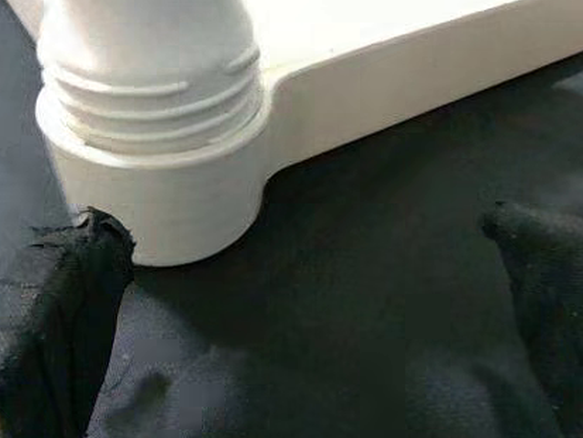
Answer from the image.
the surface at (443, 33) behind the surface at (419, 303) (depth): 2.5 cm
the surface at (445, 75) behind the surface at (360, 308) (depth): 4.3 cm
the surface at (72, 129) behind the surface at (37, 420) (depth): 4.7 cm
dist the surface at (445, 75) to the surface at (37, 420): 15.4 cm
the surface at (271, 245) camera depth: 15.1 cm
